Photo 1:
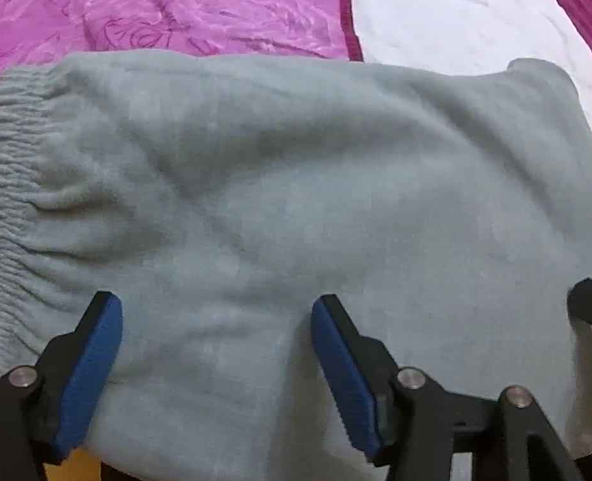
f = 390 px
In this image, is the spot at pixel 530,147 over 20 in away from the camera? No
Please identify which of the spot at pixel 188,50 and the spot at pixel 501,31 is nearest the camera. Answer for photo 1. The spot at pixel 188,50
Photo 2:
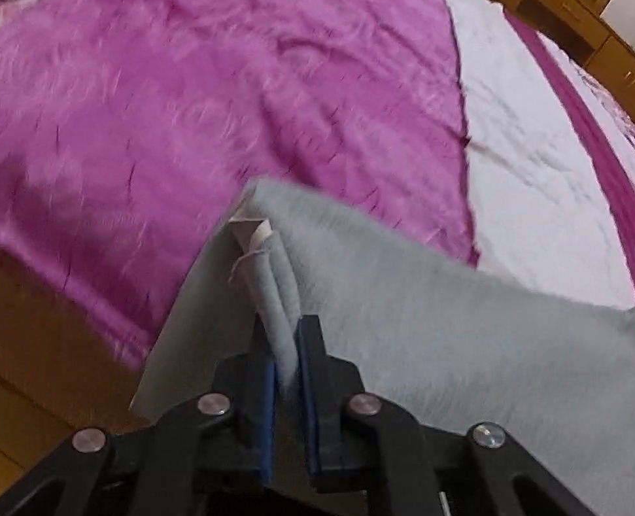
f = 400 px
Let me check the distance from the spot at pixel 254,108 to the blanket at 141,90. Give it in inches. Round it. 3 in
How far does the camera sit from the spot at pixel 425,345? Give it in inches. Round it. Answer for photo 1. 5 in
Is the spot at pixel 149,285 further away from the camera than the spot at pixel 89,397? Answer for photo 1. Yes
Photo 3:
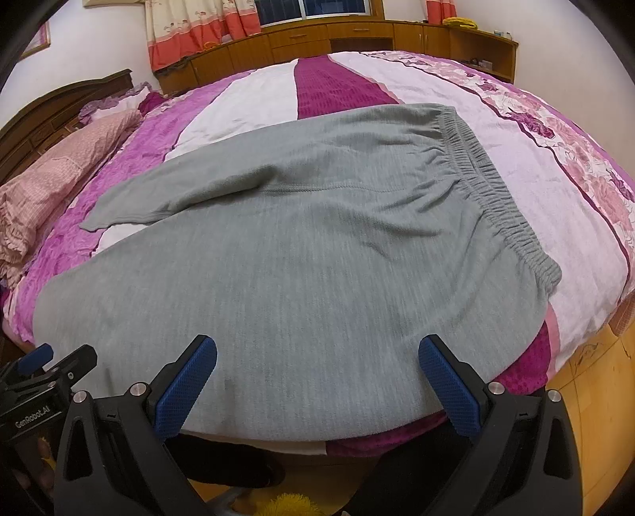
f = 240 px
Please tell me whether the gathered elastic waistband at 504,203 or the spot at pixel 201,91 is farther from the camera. The spot at pixel 201,91
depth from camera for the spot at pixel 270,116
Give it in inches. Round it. 15 in
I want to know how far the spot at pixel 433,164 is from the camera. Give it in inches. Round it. 8 in
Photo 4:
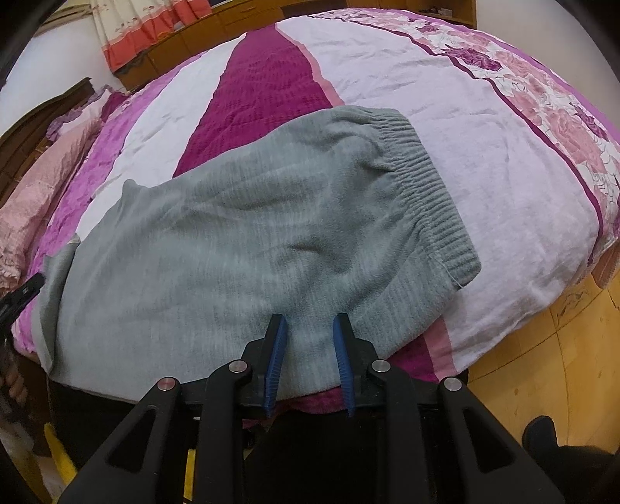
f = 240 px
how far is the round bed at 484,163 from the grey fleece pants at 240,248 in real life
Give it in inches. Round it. 7 in
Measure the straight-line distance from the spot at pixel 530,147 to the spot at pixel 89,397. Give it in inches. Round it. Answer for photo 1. 8 in
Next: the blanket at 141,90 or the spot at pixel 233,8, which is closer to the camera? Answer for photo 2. The blanket at 141,90
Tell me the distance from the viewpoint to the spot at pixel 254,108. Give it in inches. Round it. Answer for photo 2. 10 in
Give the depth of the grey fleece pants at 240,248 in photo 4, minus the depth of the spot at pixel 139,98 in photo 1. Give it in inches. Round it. 1 in
